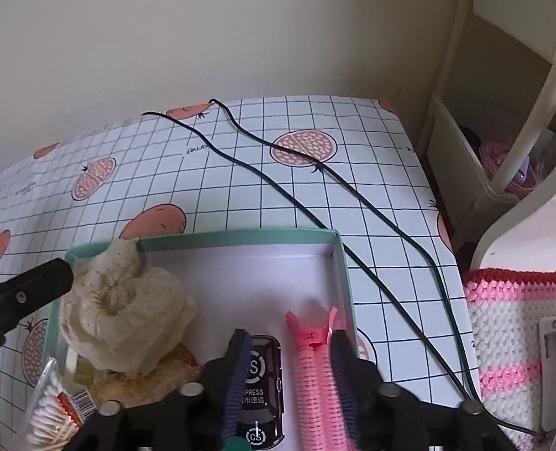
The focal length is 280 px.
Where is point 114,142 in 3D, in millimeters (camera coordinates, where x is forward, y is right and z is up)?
(334, -226, 124)

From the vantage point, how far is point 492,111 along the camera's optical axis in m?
0.339

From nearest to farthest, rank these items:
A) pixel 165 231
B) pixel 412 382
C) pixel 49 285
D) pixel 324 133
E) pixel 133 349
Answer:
pixel 49 285 → pixel 133 349 → pixel 412 382 → pixel 165 231 → pixel 324 133

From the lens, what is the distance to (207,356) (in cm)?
17.1

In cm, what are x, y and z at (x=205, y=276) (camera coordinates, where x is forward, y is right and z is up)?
(20.5, -5.5, -3.8)

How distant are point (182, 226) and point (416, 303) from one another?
20.3cm

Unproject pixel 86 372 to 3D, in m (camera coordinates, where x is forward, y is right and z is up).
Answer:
(0.140, -0.133, -0.094)

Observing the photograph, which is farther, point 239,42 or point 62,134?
point 62,134

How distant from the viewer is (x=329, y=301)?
0.190m

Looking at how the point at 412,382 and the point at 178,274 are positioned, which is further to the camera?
the point at 178,274

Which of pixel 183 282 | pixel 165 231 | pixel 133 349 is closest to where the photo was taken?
pixel 133 349

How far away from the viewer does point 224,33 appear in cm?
30.8

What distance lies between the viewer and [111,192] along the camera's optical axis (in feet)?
0.902

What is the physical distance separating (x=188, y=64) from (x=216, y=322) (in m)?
0.349

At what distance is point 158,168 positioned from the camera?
28.9cm

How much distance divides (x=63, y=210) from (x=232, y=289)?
24.9 cm

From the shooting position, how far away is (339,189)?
0.253m

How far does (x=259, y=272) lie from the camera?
205 millimetres

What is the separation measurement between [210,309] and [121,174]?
0.682 feet

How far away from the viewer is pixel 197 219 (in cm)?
24.2

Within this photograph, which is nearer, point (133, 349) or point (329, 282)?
point (133, 349)

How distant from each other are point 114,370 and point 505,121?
23.62 inches

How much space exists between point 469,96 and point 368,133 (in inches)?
8.60
